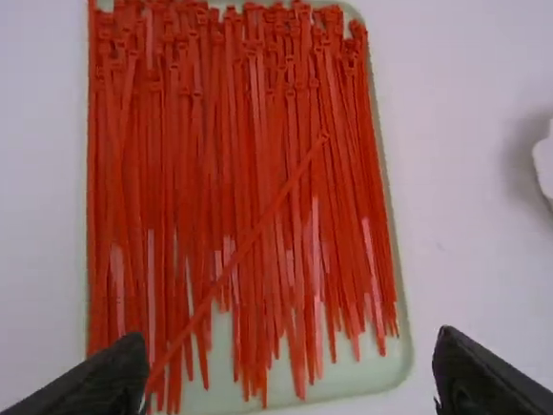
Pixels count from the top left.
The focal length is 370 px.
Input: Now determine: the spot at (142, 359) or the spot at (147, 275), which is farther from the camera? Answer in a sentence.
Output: Looking at the spot at (142, 359) and the spot at (147, 275), the one further back is the spot at (147, 275).
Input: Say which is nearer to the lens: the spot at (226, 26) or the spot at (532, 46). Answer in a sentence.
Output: Depth-wise, of the spot at (226, 26) and the spot at (532, 46), the nearer is the spot at (226, 26).
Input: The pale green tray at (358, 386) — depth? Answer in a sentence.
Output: Seen from the camera, the pale green tray at (358, 386) lies at a depth of 31.1 cm.
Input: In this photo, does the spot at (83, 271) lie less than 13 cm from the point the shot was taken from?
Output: No
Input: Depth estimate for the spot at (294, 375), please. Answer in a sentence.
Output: Looking through the camera, the spot at (294, 375) is about 30.6 cm away.
